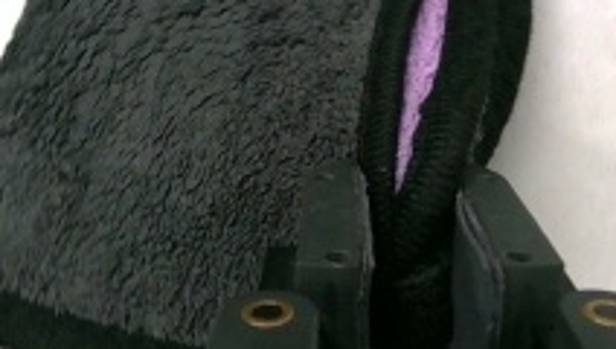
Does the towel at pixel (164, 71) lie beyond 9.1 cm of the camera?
Yes
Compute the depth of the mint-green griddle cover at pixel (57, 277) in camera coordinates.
I don't see the mint-green griddle cover anywhere in the frame.
